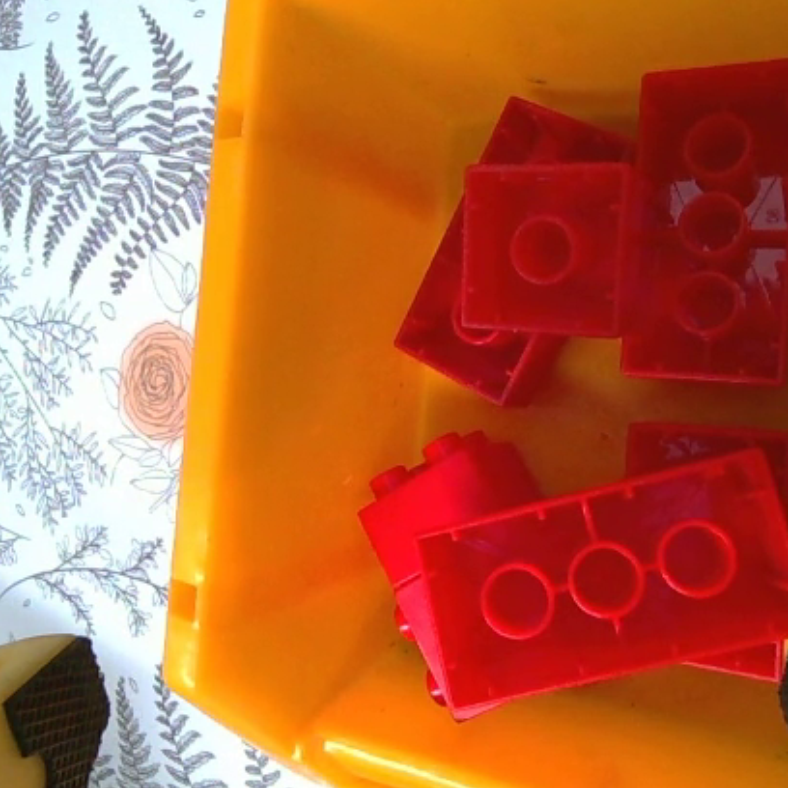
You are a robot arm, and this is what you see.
Q1. Suppose two grippers wait at opposite side edges of the image. Which one, left or right, has the shorter reach to the red lego at (x=711, y=228)?
A1. right

Q2. If the hand sits mid-frame, which side of it, left or right, has less room to spare because of the red lego at (x=711, y=228)?
A2. right

